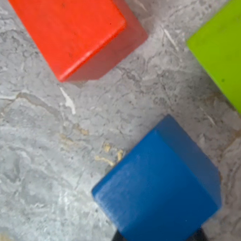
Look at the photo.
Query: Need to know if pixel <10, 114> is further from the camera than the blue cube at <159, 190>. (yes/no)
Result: yes
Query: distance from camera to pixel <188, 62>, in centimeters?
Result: approx. 9.4 cm
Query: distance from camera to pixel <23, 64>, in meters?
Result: approx. 0.122 m
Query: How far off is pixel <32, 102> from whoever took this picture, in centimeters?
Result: approx. 12.3 cm
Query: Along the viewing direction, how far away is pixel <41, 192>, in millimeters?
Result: approx. 129 mm
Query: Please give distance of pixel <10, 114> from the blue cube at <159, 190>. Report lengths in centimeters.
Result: approx. 8.5 cm
